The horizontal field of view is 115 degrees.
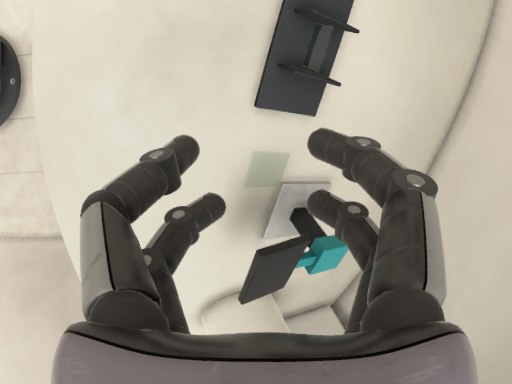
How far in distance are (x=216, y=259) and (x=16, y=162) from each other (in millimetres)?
1267

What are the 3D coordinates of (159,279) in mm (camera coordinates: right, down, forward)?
(-38, 35, 93)

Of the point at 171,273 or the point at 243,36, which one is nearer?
the point at 171,273

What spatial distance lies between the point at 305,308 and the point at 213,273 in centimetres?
48.7

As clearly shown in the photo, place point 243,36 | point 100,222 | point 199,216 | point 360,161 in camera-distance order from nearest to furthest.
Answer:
1. point 100,222
2. point 360,161
3. point 199,216
4. point 243,36

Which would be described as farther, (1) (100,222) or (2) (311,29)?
(2) (311,29)

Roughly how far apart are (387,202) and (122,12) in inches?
10.27

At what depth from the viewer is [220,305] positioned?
525 mm

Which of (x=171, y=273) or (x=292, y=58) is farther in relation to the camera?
(x=292, y=58)

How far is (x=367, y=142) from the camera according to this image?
102 millimetres

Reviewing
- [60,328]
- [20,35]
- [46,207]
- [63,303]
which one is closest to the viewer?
[20,35]

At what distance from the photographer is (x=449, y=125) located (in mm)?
487

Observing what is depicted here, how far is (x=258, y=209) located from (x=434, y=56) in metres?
0.430

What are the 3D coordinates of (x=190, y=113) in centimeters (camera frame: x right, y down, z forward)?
(-7.3, -8.8, 27.0)

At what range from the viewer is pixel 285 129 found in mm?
332

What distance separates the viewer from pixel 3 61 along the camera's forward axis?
0.583 metres

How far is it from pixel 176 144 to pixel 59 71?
0.198 metres

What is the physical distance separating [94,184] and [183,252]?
0.229 meters

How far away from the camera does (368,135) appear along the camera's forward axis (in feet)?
1.308

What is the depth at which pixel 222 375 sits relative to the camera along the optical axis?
2.7 cm

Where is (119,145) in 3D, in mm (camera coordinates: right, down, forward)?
(-155, -53, 258)

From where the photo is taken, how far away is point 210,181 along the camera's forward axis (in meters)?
0.339

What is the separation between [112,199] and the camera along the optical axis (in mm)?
78
